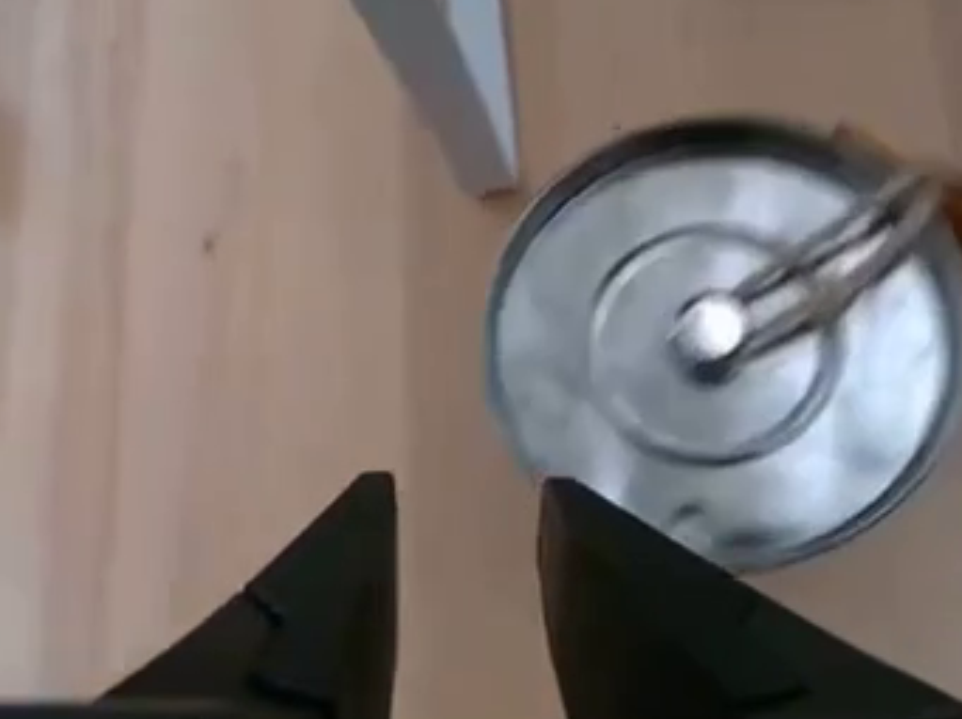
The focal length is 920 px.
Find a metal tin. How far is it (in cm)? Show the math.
Position in the image: (698, 195)
Edge pixels: (521, 222), (949, 433)
Apparent size = sqrt((949 - 521)^2 + (433 - 222)^2) = 477 px
Real size ≈ 7.4 cm
Depth = focal length * real size / apparent size = 920 * 7.4 / 477 = 14.3 cm
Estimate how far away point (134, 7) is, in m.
0.32
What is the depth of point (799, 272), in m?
0.14
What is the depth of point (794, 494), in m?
0.14
